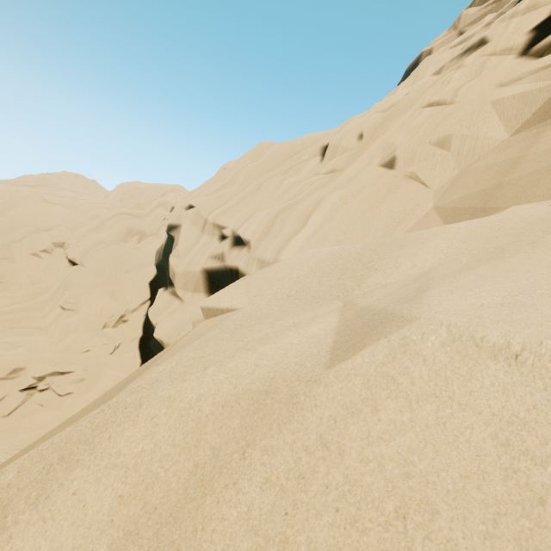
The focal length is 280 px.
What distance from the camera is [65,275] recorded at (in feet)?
57.0

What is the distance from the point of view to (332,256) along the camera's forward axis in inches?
80.0

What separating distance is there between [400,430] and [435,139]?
6.44 metres

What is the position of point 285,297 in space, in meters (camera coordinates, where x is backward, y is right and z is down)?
(-1.74, 0.06, 0.14)

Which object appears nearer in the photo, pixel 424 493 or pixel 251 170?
pixel 424 493

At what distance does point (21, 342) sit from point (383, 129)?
62.1 feet

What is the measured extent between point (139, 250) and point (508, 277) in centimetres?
1970

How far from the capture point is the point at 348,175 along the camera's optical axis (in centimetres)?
639

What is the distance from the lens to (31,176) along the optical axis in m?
28.8

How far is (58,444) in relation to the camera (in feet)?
2.65

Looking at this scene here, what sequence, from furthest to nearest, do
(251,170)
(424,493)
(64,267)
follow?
(64,267) > (251,170) > (424,493)

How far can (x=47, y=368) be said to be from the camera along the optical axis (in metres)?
13.7

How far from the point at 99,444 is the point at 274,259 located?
481 cm

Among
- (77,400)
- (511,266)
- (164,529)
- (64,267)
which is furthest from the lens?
(64,267)

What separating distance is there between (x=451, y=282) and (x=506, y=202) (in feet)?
10.4

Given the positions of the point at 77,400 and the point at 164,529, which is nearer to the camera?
the point at 164,529

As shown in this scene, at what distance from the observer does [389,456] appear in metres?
0.62

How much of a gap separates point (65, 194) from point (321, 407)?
26578 mm

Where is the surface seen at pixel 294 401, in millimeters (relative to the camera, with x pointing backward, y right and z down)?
(-763, 51, 349)

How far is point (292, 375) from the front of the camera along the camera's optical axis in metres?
0.84

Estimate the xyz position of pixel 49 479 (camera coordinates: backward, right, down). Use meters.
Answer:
(-0.74, -0.61, 0.55)

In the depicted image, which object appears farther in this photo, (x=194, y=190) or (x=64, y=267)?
(x=64, y=267)

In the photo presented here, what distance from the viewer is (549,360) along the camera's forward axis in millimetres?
642
